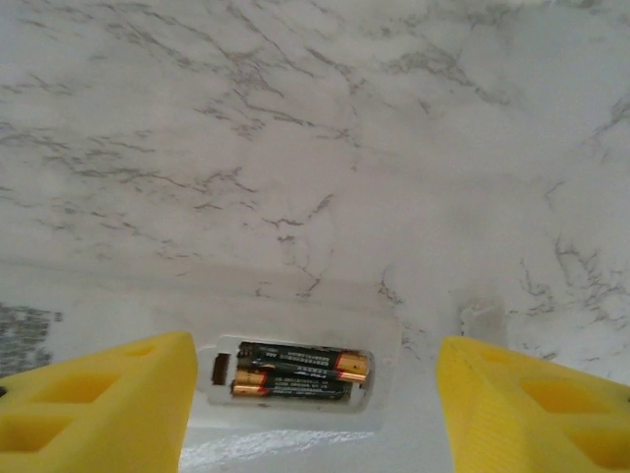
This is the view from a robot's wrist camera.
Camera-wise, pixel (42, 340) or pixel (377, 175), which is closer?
pixel (42, 340)
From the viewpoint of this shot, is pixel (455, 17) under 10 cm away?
no
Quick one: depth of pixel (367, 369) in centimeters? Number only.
14.7
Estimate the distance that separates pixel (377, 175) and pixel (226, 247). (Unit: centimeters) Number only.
7.1
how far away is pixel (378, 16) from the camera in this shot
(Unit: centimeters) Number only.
16.4
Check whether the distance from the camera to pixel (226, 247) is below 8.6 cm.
no
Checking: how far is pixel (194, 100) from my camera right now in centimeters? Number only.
14.6
